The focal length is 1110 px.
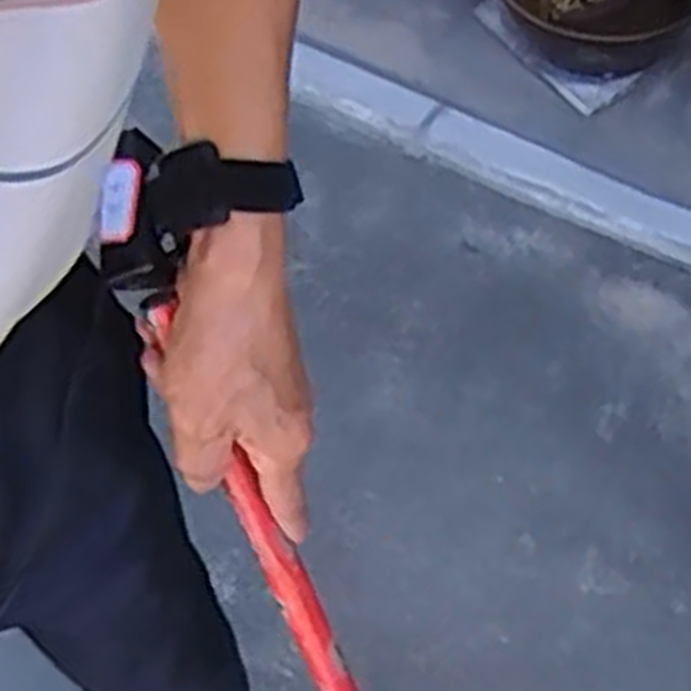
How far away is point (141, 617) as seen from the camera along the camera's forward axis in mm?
771

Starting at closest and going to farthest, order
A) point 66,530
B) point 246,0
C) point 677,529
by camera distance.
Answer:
point 246,0
point 66,530
point 677,529

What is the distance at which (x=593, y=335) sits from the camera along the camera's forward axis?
59.09 inches

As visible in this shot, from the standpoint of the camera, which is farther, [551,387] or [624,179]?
[624,179]

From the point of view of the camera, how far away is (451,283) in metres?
1.559

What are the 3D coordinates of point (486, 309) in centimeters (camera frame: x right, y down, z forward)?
(19.7, -4.9, 153.5)

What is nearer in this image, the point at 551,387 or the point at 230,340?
the point at 230,340

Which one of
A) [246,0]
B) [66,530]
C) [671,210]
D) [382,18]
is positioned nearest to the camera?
[246,0]

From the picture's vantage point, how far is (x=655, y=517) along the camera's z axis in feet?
4.469

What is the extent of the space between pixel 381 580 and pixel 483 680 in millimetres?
168

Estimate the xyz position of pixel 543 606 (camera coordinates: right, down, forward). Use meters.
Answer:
(0.240, 0.316, 1.317)

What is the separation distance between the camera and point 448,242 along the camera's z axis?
1589 millimetres

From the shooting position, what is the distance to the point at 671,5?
1581mm

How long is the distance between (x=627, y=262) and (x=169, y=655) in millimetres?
966

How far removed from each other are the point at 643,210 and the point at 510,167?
205mm

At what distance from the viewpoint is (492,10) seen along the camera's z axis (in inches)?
70.33

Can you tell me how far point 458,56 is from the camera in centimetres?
177.8

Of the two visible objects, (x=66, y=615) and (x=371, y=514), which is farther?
(x=371, y=514)

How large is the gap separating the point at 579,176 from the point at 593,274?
164 millimetres

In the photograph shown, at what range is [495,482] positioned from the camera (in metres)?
1.399

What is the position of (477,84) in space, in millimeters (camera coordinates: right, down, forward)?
(207, -404, 1727)

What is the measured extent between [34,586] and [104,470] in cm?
8.8

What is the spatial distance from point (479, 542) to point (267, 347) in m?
0.906
